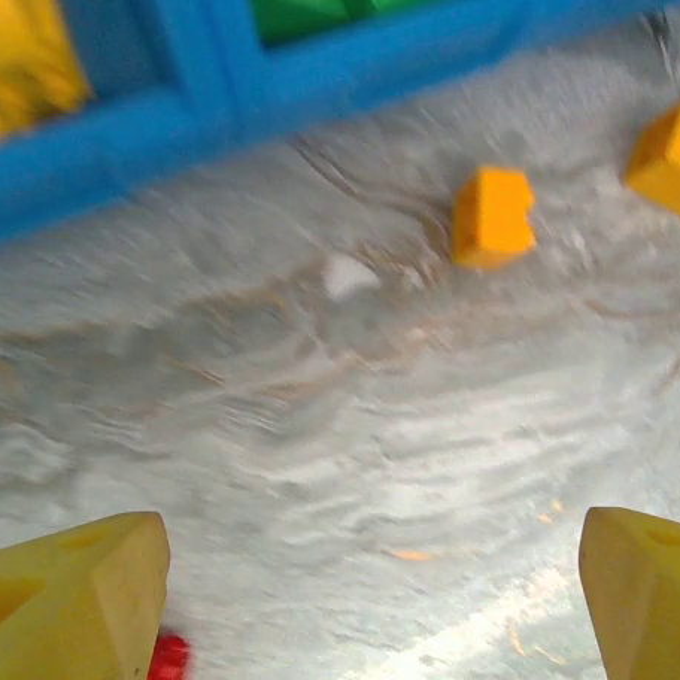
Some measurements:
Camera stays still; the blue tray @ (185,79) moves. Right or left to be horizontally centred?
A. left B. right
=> B. right
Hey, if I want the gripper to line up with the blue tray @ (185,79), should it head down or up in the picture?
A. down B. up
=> B. up
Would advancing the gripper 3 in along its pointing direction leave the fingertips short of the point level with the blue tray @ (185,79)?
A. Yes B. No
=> A. Yes
